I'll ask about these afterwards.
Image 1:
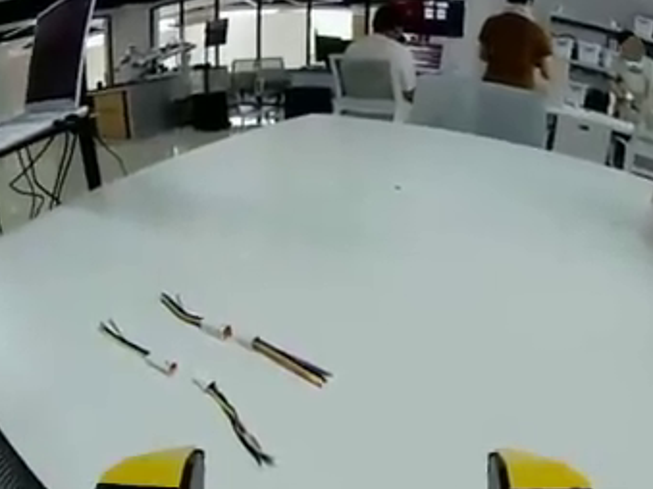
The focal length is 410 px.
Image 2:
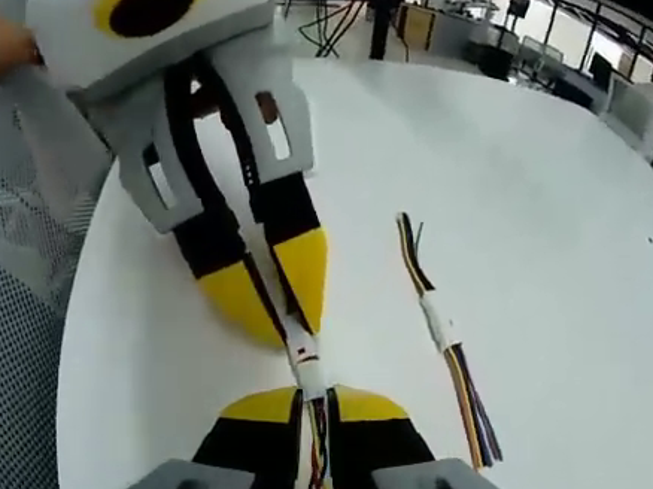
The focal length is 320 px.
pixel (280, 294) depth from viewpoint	6 in
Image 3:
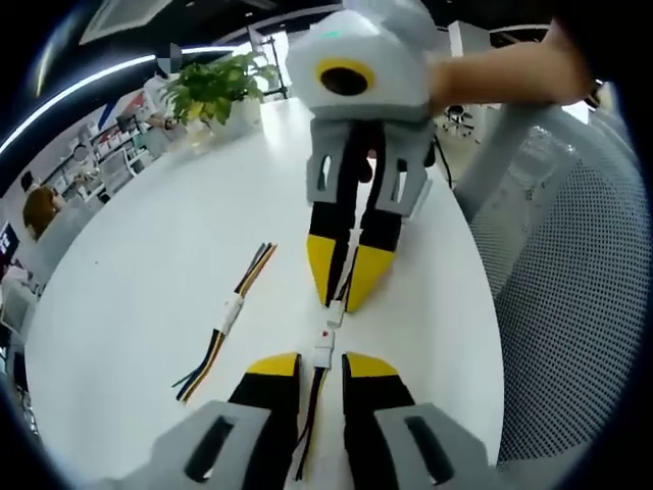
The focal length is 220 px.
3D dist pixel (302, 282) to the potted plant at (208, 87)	26 in
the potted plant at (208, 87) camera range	17 in
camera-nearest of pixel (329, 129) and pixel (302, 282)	Pixel (329, 129)
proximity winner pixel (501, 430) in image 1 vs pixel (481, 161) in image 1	Pixel (501, 430) in image 1
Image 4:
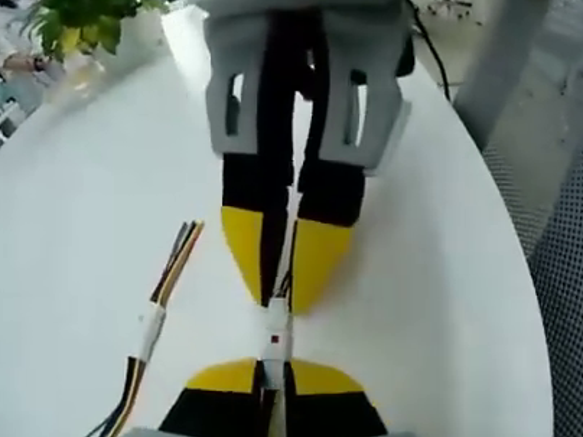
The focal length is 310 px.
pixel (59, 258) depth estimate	8 in
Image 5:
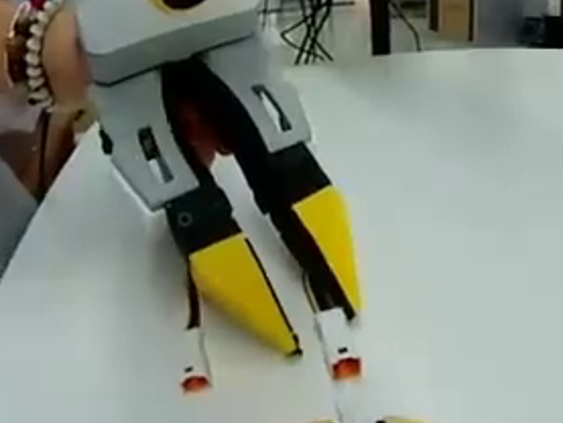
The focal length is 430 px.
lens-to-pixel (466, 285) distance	7 in
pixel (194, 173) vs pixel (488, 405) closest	Pixel (488, 405)
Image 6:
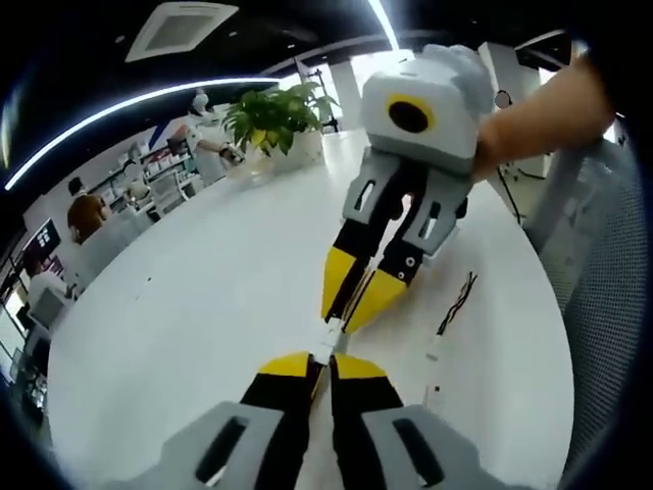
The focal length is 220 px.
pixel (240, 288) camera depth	9 in
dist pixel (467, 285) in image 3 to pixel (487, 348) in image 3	2 in
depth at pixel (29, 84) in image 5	8 in
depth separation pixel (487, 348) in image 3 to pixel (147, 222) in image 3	8 in
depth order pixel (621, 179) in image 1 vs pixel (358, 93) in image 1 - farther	Pixel (358, 93) in image 1
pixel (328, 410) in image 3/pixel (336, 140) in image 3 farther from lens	Pixel (336, 140) in image 3
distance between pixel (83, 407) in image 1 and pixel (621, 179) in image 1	44 in
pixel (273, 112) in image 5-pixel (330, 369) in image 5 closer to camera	Pixel (330, 369) in image 5
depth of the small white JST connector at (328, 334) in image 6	5 in
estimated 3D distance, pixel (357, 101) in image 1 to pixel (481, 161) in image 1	72 in
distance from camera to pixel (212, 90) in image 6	138 in
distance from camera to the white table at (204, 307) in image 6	9 in
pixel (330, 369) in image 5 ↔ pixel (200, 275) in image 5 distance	2 in
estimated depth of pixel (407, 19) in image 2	146 in
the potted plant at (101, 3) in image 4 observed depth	17 in
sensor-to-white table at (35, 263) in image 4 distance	8 in
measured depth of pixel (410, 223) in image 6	5 in
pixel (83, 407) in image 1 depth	9 in
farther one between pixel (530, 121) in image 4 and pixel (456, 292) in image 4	Pixel (530, 121) in image 4
